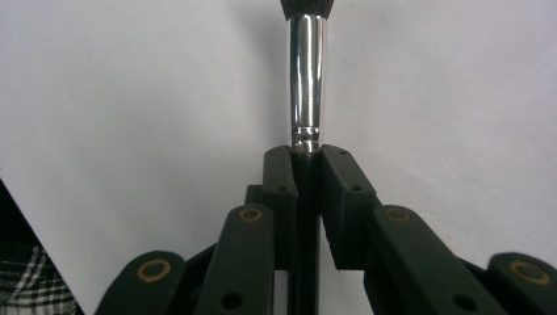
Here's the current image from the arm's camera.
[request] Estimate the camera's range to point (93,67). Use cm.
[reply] 14.2 cm.
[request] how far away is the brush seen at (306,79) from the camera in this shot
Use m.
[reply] 0.090 m.
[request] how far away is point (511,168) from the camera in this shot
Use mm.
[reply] 125 mm.
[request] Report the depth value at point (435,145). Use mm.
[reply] 128 mm.
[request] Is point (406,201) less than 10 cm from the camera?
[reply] No.
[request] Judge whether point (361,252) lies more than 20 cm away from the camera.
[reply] No.
